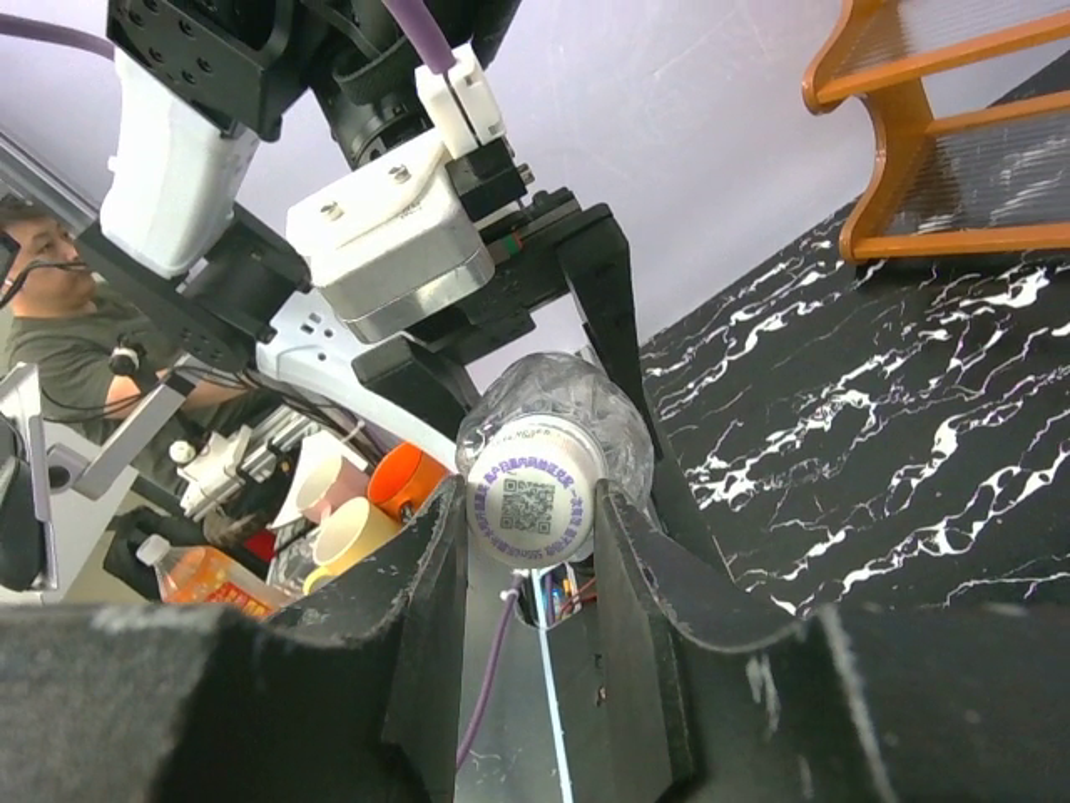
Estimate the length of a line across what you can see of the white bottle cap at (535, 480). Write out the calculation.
Actual span ~ 3.6 cm
Edges: (514, 566), (552, 415)
Apparent span = sqrt((552 - 514)**2 + (566 - 415)**2) = 156 px
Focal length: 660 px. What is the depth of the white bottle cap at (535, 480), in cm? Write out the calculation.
Distance from the camera = focal length * actual span / apparent span = 660 * 3.6 / 156 = 15.2 cm
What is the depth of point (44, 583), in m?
0.497
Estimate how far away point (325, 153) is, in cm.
67.0
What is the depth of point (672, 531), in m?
0.553
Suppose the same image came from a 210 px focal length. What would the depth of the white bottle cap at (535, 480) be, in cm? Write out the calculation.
Distance from the camera = focal length * actual span / apparent span = 210 * 3.6 / 156 = 4.8 cm
